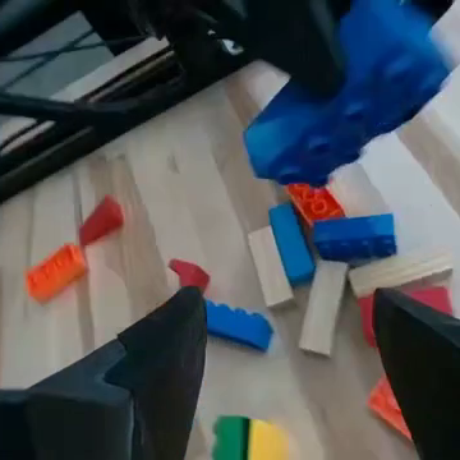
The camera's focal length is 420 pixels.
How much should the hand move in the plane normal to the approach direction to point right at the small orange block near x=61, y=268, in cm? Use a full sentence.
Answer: In gripper coordinates, pointing the fingers straight at the small orange block near x=61, y=268 calls for a shift of 22.4 cm left and 14.1 cm down.
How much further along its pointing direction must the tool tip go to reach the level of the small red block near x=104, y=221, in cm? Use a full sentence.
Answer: Only counting the approach direction, the small red block near x=104, y=221 is forward of the fingertip plane by 35.6 cm.
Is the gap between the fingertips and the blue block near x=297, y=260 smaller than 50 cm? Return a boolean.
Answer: true
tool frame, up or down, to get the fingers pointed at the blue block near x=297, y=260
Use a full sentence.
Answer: In gripper coordinates, pointing straight at the blue block near x=297, y=260 requires the gripper to move down.
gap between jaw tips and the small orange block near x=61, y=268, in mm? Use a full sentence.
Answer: The distance separating the small orange block near x=61, y=268 from the fingertips is 414 mm.
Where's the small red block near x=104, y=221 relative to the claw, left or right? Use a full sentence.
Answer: In the photo, the small red block near x=104, y=221 is found to the left of the gripper.
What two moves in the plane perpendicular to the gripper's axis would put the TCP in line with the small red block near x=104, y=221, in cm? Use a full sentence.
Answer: The sideways and vertical offset from the gripper's axis to the small red block near x=104, y=221 is 18.5 cm left and 9.9 cm down.
